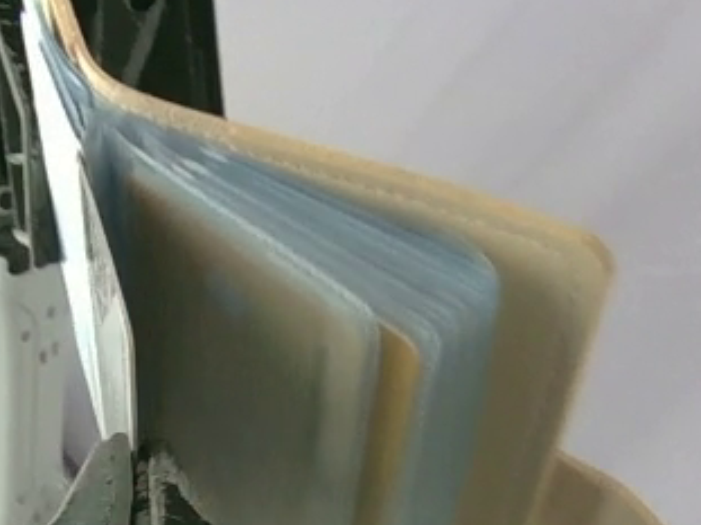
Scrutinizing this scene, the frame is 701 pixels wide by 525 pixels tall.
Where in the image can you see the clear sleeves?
(321, 366)

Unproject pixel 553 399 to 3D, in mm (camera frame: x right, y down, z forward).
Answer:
(26, 19, 137)

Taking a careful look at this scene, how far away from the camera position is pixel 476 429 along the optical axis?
0.142 metres

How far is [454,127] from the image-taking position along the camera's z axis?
2.297ft

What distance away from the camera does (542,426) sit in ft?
0.454

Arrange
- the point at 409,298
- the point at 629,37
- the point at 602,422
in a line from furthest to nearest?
1. the point at 602,422
2. the point at 629,37
3. the point at 409,298

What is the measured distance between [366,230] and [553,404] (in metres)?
0.034

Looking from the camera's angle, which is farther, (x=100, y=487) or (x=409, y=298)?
(x=409, y=298)

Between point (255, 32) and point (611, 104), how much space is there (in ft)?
0.790

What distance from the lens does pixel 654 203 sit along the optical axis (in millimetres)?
692

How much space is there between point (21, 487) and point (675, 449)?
46.9cm

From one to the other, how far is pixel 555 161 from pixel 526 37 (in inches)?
3.27

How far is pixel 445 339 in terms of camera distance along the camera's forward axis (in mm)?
132

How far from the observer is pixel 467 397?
0.138 meters

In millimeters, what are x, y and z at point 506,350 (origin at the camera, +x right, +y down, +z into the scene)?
(20, 12, 136)

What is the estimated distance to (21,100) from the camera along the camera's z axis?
0.863ft

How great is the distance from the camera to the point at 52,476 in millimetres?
463

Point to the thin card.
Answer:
(80, 262)

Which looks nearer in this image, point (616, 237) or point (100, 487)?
point (100, 487)
